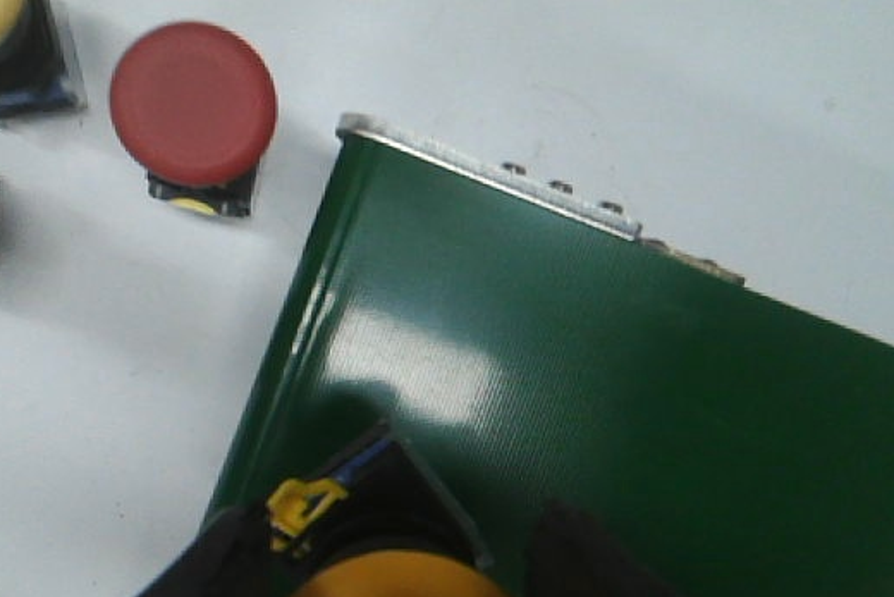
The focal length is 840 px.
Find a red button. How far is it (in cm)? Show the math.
Position in the image: (191, 88)
Edge pixels: (110, 104), (275, 104)
Span in the image = 275 − 110 = 165 px
Actual span ≈ 3.8 cm
Distance = focal length × actual span / span in the image = 840 × 3.8 / 165 = 19.3 cm
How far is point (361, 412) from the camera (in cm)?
21.2
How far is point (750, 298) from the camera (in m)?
0.224
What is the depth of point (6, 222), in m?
0.263
